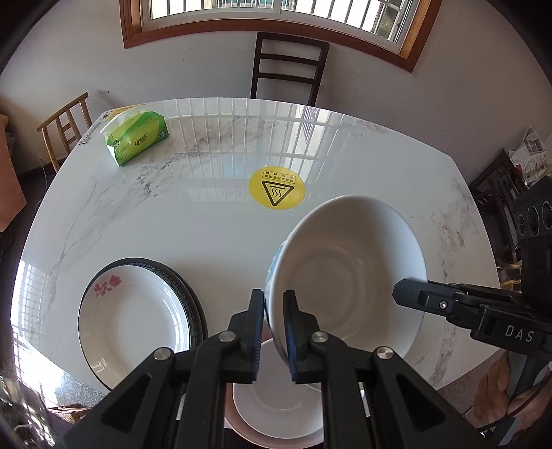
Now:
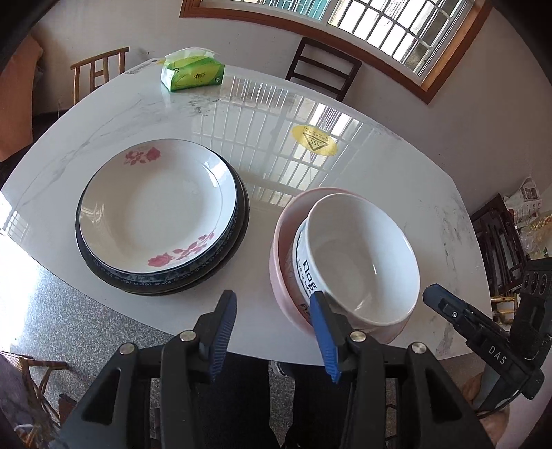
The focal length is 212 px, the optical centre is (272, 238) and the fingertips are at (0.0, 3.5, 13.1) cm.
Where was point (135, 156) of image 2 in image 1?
[102, 287]
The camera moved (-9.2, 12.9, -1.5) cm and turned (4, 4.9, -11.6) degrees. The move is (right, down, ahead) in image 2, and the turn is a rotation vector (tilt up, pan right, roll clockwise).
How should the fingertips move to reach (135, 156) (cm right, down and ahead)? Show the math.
In image 1: (102, 287)
Lens distortion: too large to triangulate
Estimated depth ≈ 20.4 cm
Right of the camera ≈ -16.5 cm
Down from the camera ≈ -9.8 cm
From the fingertips = (right, down, depth) − fingertips = (-16.5, -9.8, 20.4) − (0.0, 3.5, 13.1) = (-16.5, -13.3, 7.3) cm
Is that point where the fingertips would close? no
